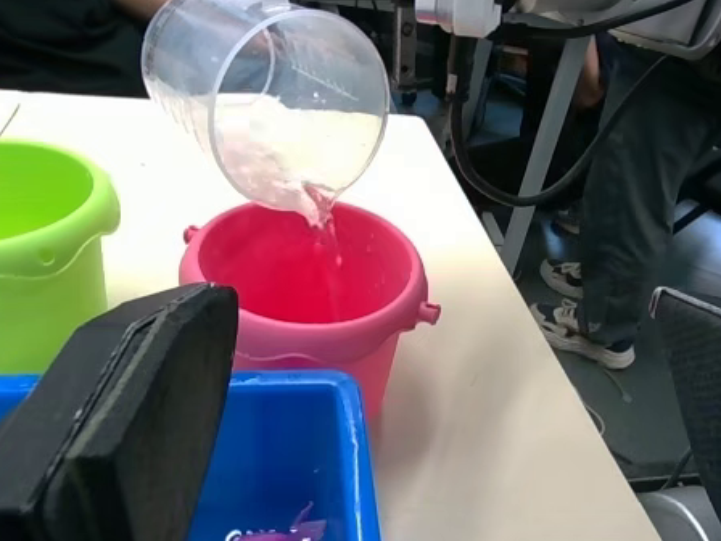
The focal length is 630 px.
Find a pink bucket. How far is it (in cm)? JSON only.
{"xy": [321, 306], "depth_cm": 34.7}
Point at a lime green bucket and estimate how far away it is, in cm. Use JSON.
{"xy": [41, 279], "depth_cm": 27.3}
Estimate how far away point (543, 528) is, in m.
0.29
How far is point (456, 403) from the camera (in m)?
0.35
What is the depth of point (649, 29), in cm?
33.1
